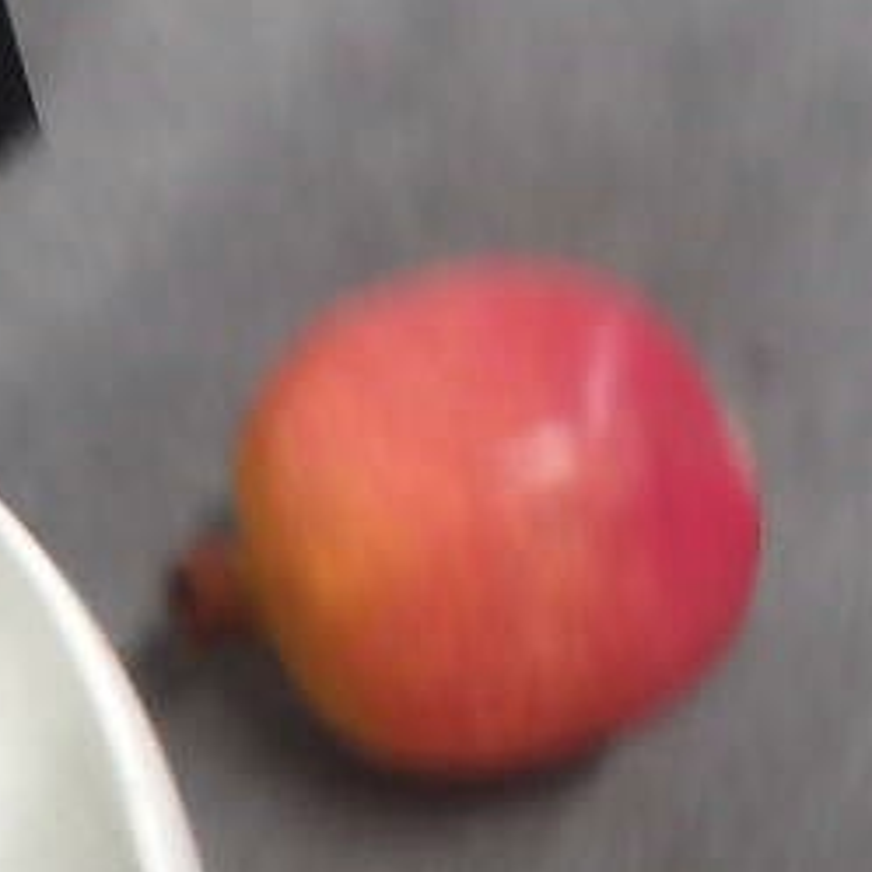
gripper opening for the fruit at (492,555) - 7.6 centimetres
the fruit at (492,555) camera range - 21.5 centimetres
